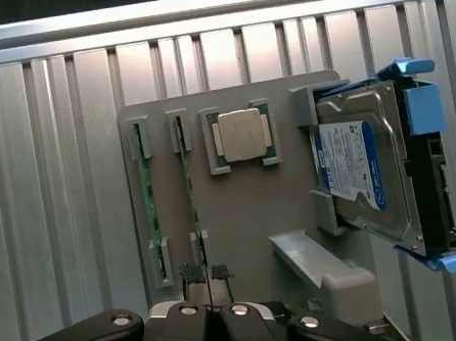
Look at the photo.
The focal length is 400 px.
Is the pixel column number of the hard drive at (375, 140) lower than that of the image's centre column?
no
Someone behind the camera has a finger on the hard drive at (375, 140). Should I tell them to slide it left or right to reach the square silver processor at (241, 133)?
left
